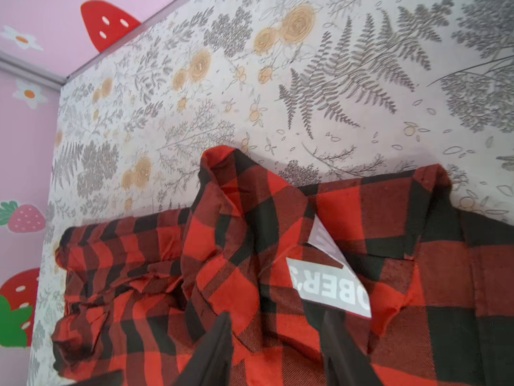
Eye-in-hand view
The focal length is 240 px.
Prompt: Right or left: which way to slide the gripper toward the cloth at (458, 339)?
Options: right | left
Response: right

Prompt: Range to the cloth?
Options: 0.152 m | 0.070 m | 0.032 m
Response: 0.152 m

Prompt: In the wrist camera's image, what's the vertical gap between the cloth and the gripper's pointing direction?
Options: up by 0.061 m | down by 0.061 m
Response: down by 0.061 m

